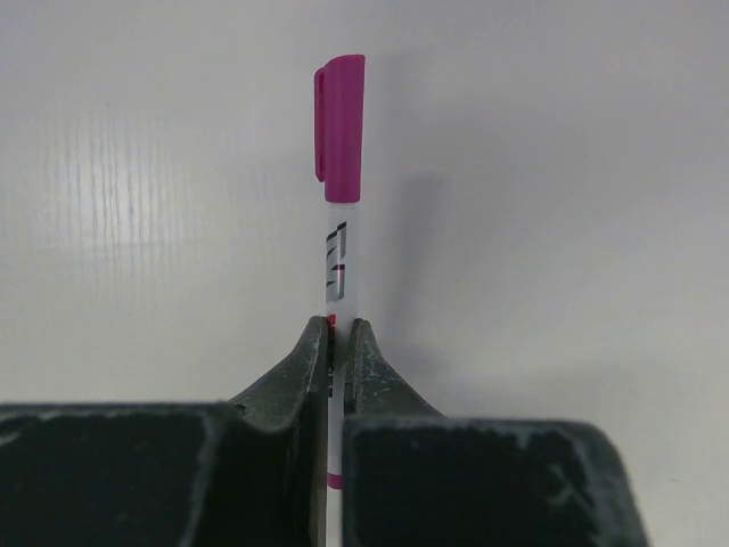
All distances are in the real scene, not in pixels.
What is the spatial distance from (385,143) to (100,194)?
0.410ft

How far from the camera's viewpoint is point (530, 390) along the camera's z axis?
0.20 metres

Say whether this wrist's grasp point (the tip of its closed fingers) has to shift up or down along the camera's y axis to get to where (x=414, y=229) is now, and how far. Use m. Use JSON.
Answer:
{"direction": "up", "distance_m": 0.040}

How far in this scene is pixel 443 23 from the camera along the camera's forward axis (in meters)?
0.21

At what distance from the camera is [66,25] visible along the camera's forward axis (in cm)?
19.1

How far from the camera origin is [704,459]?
0.673 feet

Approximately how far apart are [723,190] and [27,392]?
32.7 cm

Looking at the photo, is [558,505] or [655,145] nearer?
[558,505]

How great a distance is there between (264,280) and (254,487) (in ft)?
0.50

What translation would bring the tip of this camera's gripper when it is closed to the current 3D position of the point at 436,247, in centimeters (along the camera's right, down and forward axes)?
(3.2, -3.2, 5.0)

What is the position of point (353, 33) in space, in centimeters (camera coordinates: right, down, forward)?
(-0.4, -11.1, 20.2)

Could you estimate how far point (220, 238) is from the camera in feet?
0.63

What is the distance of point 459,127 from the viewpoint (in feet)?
0.67

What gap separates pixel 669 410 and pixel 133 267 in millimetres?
249

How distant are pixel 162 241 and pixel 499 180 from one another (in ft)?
0.50

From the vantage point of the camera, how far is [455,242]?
0.658ft

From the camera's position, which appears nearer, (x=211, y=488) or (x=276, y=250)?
(x=211, y=488)

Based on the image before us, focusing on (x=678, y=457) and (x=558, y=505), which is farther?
(x=678, y=457)

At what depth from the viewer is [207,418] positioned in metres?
0.03

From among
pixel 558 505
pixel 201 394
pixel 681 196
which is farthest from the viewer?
pixel 681 196

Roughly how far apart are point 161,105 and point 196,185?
0.126 ft

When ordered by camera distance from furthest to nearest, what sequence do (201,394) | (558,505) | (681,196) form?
(681,196) > (201,394) > (558,505)

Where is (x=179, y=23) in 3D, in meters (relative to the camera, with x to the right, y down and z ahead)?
(-0.081, -0.112, 0.195)

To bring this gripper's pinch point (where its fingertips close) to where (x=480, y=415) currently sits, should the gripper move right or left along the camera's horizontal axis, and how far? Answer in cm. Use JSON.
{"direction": "right", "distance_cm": 5.1}

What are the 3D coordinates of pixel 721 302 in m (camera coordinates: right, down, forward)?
(0.171, 0.012, 0.210)

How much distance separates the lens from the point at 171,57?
194 mm

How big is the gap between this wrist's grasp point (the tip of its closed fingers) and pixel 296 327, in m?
0.05
